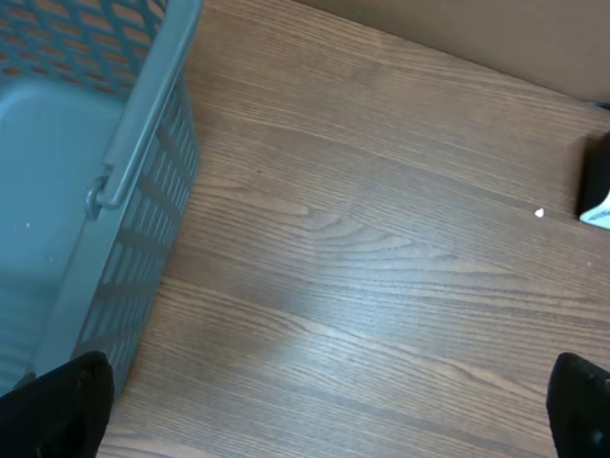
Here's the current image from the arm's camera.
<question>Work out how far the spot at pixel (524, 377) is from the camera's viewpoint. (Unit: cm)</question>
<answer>47.8</answer>
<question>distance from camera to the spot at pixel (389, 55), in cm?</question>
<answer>53.1</answer>
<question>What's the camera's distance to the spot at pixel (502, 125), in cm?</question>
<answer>52.8</answer>
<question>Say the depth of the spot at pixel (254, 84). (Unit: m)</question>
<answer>0.510</answer>
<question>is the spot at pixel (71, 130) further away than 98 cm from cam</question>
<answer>No.</answer>
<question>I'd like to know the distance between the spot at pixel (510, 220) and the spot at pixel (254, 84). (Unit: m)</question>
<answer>0.361</answer>
